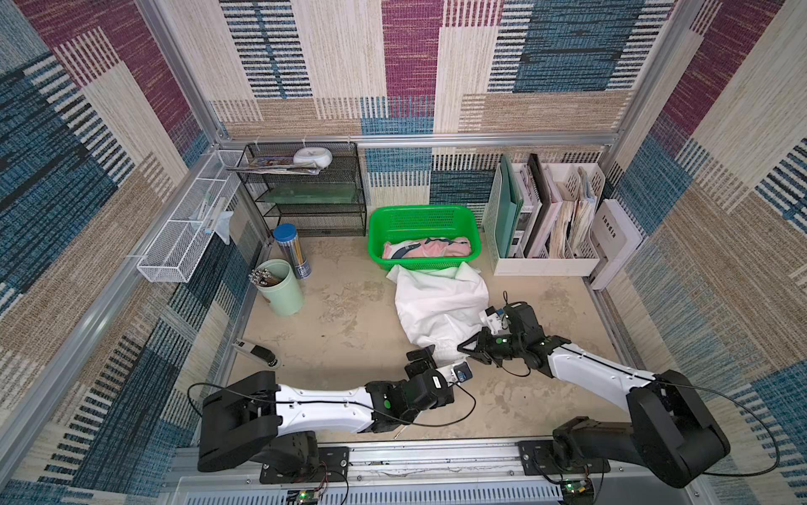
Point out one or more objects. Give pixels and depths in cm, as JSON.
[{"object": "pink shark print shorts", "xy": [433, 246], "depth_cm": 107.2}, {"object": "green folder", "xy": [509, 207], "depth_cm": 87.8}, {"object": "blue lid cylindrical can", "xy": [285, 235], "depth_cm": 94.1}, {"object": "black handheld tool", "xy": [266, 354], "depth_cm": 87.2}, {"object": "white plastic file organizer", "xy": [559, 235], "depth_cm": 101.1}, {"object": "green plastic basket", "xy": [431, 237], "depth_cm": 109.8}]
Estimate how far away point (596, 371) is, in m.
0.54
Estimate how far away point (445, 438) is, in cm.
79.4
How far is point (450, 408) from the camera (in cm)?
82.5
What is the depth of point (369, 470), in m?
0.74
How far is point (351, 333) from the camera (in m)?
0.97
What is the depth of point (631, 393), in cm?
45.5
